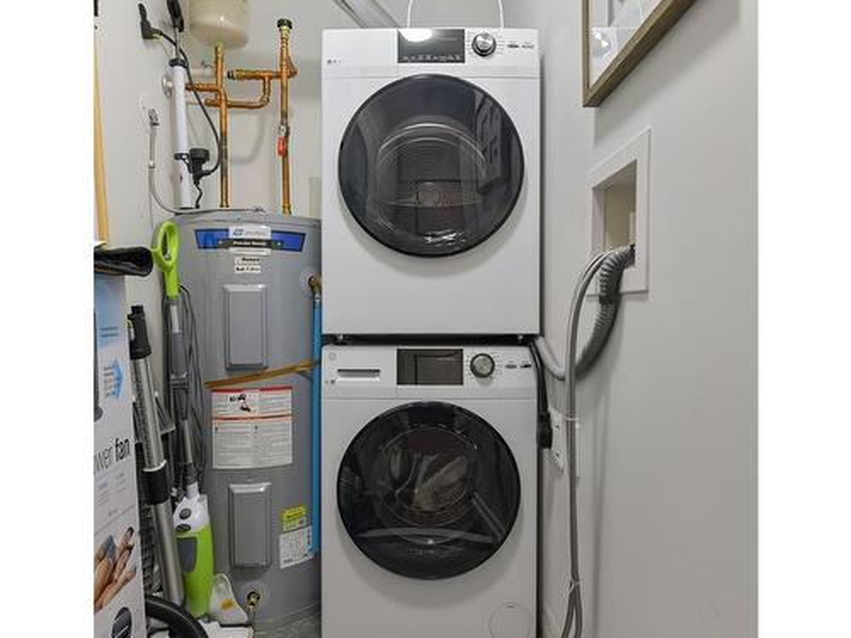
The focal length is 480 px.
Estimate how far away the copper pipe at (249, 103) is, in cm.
182.3
